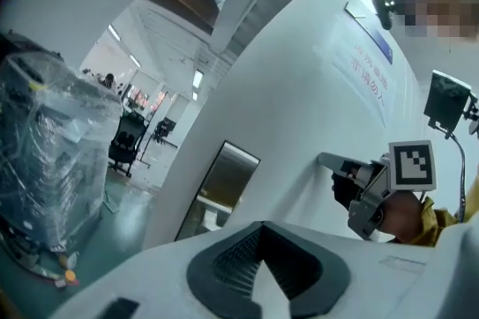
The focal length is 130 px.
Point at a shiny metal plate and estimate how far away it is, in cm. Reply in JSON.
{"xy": [224, 189], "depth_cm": 21.1}
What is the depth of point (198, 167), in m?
0.204
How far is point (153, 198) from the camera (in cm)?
163.8
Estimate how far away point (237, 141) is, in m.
0.220
